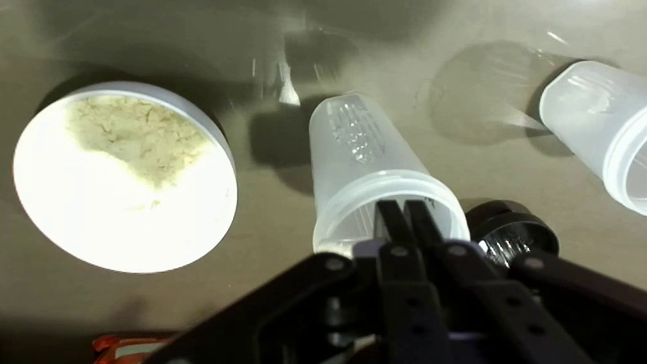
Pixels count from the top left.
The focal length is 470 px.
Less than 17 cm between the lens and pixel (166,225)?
no

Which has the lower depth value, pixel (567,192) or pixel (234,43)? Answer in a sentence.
It looks like pixel (234,43) is nearer.

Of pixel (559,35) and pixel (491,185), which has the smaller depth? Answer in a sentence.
That's pixel (559,35).

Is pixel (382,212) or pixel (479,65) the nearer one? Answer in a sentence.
Pixel (382,212) is closer to the camera.

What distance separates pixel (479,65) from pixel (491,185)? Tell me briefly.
Looks like 12.9 cm.

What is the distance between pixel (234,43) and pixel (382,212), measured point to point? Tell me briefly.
Somewhere around 26.9 cm.

